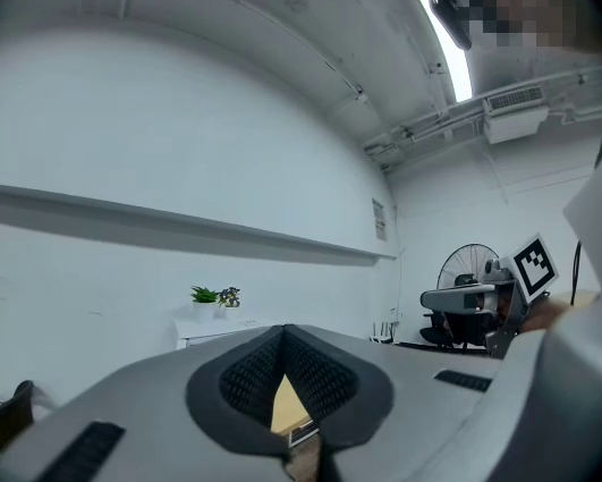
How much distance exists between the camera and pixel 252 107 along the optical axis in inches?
42.04

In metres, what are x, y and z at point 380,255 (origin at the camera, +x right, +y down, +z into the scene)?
(1.095, 0.200, 2.274)

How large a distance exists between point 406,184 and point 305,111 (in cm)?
239.2

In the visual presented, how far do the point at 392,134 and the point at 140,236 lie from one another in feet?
10.003

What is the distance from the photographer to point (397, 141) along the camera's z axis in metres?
2.282

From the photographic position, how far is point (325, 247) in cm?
159.2

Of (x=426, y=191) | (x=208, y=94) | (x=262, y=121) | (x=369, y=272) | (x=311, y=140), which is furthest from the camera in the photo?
(x=426, y=191)

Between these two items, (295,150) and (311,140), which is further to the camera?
(311,140)

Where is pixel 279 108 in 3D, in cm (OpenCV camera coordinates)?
(-16.5, -117.7, 128.6)

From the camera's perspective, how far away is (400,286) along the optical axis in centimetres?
267.7

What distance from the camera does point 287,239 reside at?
1.235m

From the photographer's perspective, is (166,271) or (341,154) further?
(341,154)

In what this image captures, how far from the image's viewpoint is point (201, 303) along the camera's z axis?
0.656 meters

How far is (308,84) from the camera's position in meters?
1.497

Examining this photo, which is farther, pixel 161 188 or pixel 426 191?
pixel 426 191

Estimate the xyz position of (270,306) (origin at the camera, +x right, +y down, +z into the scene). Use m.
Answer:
(-0.201, 0.445, 1.092)

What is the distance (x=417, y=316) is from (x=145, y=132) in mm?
3604

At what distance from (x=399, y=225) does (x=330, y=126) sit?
81.70 inches

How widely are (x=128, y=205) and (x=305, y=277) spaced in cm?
122.4

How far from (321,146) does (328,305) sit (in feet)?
5.103

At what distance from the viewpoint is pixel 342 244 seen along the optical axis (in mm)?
1550

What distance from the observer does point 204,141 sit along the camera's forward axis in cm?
78.3

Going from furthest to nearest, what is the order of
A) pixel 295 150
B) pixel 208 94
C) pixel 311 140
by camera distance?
pixel 311 140
pixel 295 150
pixel 208 94
